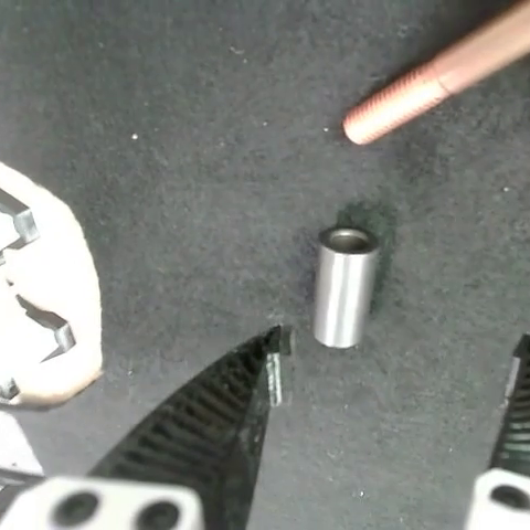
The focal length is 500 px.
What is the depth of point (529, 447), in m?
0.087
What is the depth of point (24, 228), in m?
0.192
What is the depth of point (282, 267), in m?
0.167
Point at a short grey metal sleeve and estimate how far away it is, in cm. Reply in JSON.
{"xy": [347, 285], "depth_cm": 14.3}
